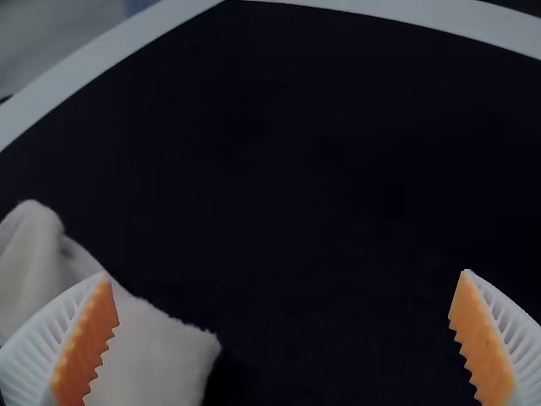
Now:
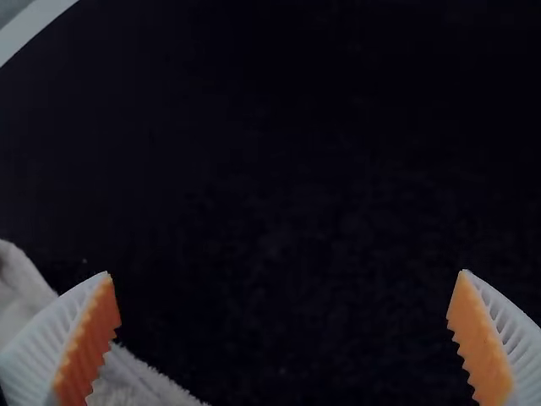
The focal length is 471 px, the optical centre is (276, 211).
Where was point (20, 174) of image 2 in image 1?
[63, 211]
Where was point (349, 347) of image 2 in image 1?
[282, 309]
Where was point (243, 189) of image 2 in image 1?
[223, 226]
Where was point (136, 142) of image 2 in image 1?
[152, 195]
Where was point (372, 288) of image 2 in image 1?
[297, 279]
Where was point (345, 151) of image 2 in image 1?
[286, 205]
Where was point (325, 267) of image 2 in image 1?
[270, 268]
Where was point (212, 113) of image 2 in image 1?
[203, 180]
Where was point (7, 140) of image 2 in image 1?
[47, 186]
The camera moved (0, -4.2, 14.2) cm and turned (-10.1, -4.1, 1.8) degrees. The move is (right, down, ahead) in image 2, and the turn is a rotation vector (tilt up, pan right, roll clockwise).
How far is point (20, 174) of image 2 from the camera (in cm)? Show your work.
Match in image 1: (63, 211)
Lens distortion: too large to triangulate
Depth ≈ 27.9 cm
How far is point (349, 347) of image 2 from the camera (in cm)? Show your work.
Match in image 1: (282, 309)
Lens distortion: too large to triangulate
Depth ≈ 17.3 cm
